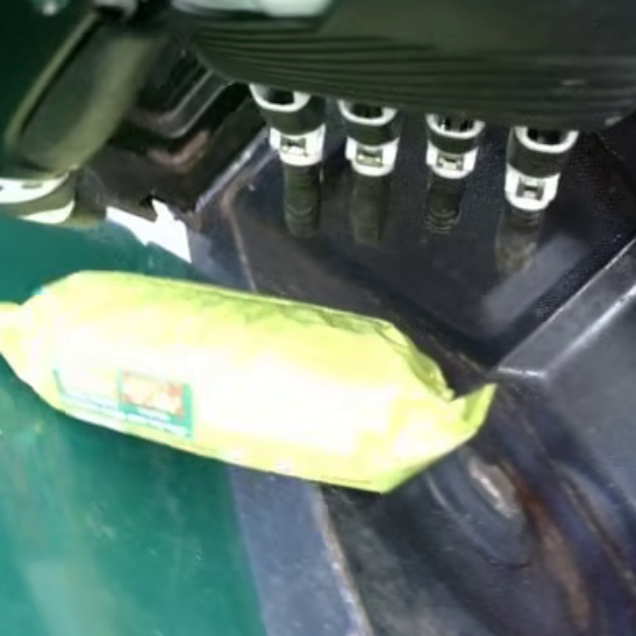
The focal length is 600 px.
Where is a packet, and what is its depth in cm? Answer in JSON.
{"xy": [231, 367], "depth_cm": 16.9}
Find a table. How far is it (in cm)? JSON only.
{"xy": [38, 548], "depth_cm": 13.5}
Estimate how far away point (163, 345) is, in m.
0.171
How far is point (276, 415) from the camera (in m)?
0.167
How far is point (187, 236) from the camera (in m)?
0.332
